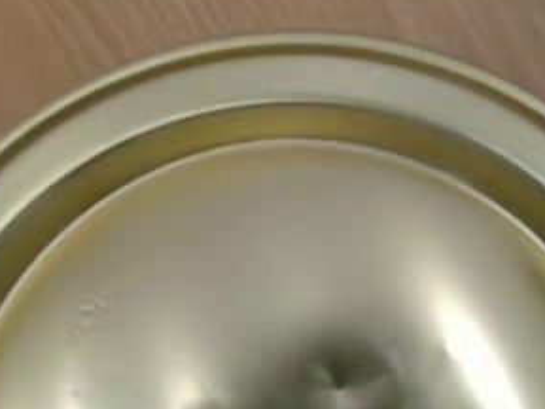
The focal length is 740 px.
**Question:** Along the viewing direction, how far away is the lid @ x=301, y=243? Tell me briefly.
**Answer:** 14.2 centimetres or so.

**Question:** Is the point at x=498, y=42 nearer to the camera than the point at x=474, y=292, or the other way round? Tell me briefly.
**Answer:** That's the point at x=474, y=292.

**Question:** Can you tell how far the point at x=360, y=55 is from the camera? Tell me briefly.
**Answer:** Depth: 14.1 centimetres.

**Question:** Does the point at x=82, y=315 lie beyond 40 centimetres of the camera?
**Answer:** No.

**Question:** What's the camera's distance to the point at x=392, y=156? Tell me briefly.
**Answer:** Around 14.3 centimetres.

**Question:** From the camera's viewpoint, is the point at x=441, y=27 closer in than the point at x=228, y=332?
**Answer:** No.

